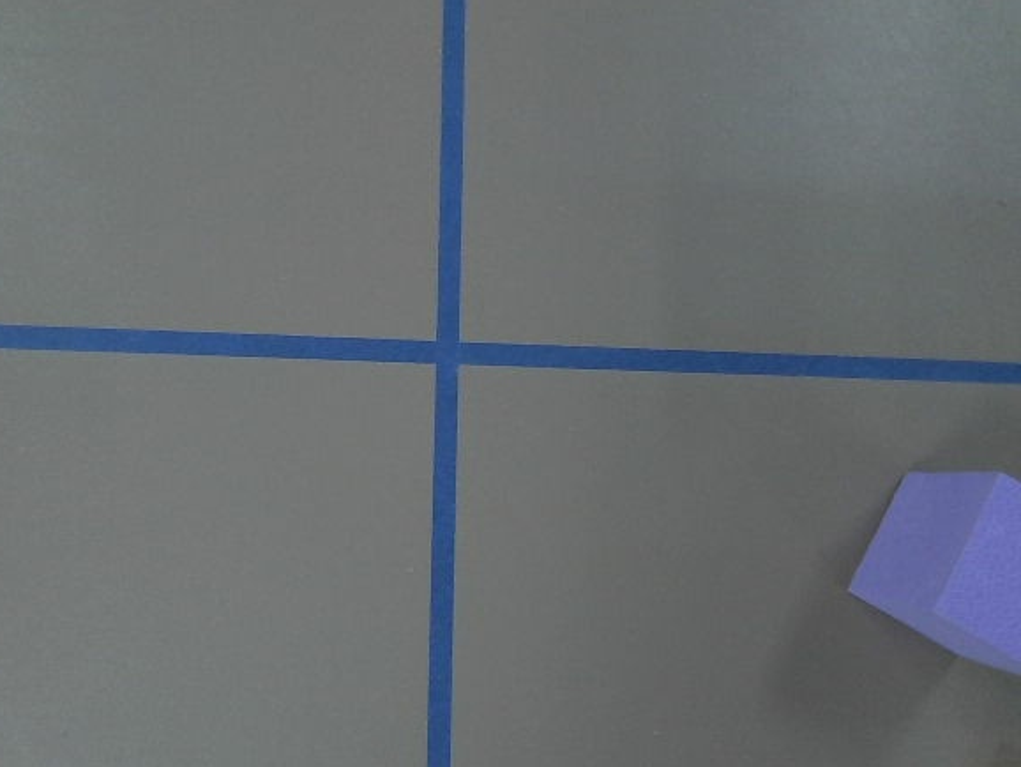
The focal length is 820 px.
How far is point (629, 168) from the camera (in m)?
0.367
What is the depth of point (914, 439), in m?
0.370
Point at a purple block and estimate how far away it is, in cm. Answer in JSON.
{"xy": [952, 569], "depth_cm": 30.5}
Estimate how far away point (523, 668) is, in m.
0.353
